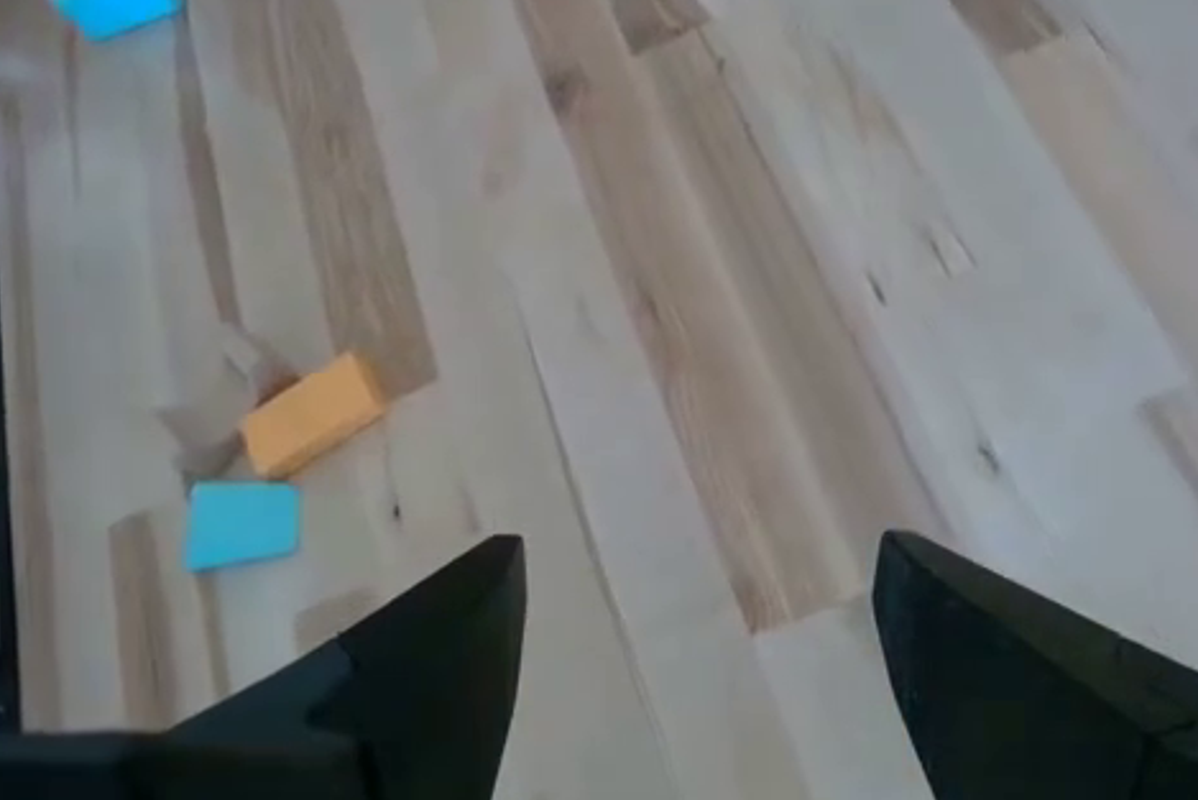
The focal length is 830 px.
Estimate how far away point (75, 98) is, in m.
0.480
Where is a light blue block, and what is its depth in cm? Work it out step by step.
Location: (243, 512)
Endpoints: (242, 484), (242, 563)
Size in the image = 563 − 484 = 79 px
Real size ≈ 3.3 cm
Depth = focal length × real size ÷ size in the image = 830 × 3.3 ÷ 79 = 34.7 cm
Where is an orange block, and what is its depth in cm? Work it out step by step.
Location: (328, 407)
Endpoints: (249, 457), (373, 376)
Size in the image = √((373 − 249)² + (457 − 376)²) = 148 px
Real size ≈ 6.5 cm
Depth = focal length × real size ÷ size in the image = 830 × 6.5 ÷ 148 = 36.5 cm
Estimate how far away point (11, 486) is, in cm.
40.6
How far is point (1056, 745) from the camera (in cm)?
6.8
